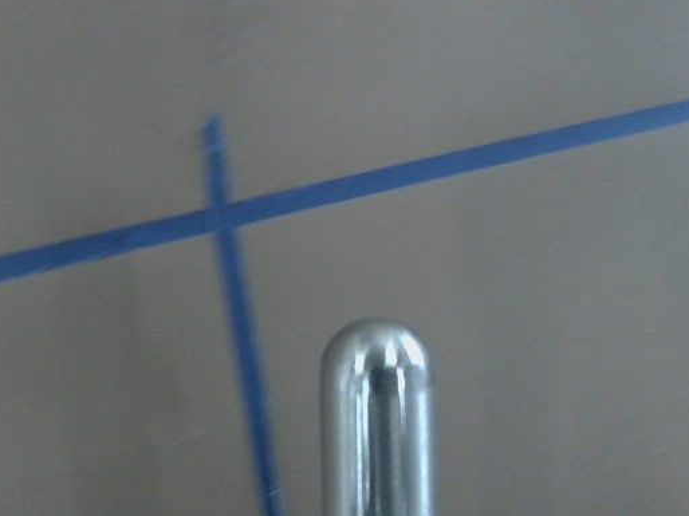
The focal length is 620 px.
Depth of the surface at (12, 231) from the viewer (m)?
Maybe 0.222 meters.
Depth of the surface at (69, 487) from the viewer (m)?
Maybe 0.223 meters.
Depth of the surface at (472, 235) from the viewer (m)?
Maybe 0.247 meters.
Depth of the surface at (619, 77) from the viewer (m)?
Maybe 0.256 meters.
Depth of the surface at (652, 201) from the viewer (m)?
Maybe 0.260 meters.
